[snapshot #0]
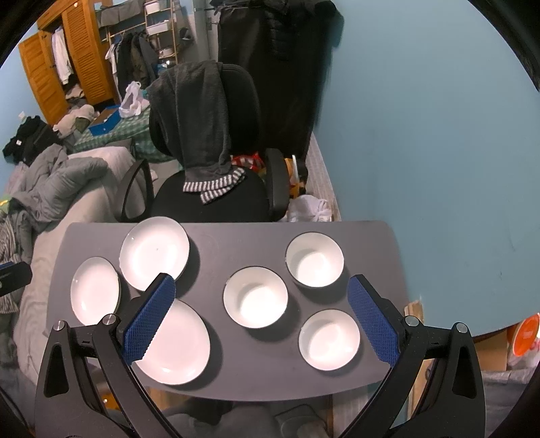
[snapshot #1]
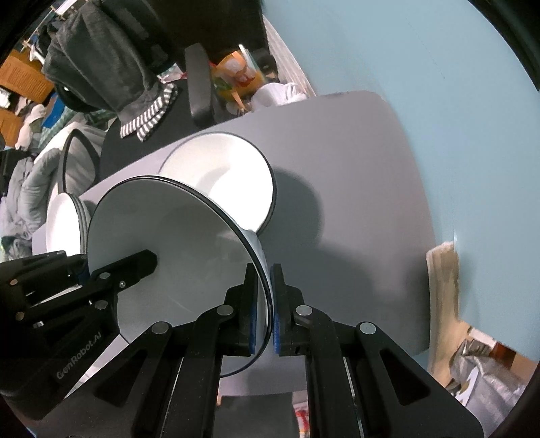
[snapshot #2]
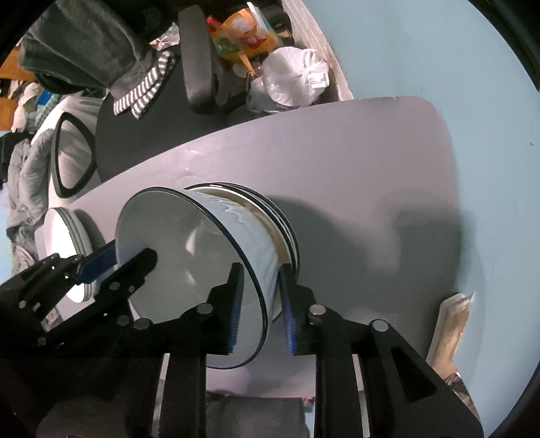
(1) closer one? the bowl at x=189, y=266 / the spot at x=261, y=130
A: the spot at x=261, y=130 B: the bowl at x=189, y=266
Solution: B
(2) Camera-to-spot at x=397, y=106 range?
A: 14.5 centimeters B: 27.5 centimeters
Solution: A
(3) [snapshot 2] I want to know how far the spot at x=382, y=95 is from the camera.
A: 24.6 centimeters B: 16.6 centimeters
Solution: A
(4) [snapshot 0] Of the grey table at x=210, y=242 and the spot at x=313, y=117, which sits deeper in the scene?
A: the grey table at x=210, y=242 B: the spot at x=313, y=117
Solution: B
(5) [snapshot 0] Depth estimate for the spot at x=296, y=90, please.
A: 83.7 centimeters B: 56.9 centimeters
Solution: A
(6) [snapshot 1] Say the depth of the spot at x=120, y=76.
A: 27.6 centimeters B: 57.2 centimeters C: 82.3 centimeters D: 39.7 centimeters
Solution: D
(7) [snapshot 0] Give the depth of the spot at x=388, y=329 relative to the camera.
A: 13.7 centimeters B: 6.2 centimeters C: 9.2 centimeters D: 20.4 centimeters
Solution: B
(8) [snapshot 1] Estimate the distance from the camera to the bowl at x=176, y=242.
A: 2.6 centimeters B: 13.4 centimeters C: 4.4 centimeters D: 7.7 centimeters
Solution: B
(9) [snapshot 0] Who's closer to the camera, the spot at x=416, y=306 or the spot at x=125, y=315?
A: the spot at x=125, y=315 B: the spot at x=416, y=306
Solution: A
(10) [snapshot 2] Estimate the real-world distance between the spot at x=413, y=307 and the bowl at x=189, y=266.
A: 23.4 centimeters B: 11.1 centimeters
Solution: A
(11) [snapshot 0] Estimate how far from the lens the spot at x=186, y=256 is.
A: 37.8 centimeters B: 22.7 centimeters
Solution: A
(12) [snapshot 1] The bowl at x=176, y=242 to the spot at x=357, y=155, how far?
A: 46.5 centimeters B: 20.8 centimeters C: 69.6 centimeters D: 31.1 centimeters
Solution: B
